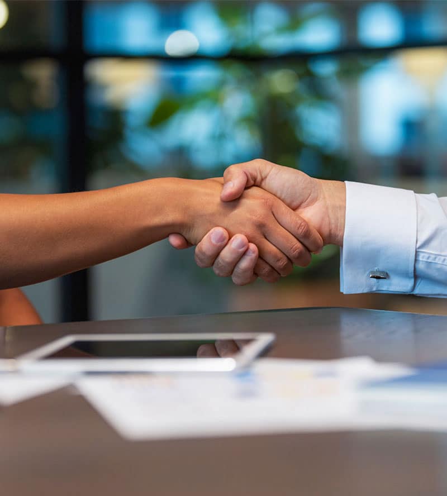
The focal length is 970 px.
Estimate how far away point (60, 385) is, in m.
0.70
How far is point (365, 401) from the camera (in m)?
0.66
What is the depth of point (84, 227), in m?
1.15
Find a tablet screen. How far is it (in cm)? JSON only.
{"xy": [149, 348], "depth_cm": 79.2}
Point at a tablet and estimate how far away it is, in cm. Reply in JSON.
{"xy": [147, 353], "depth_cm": 77.2}
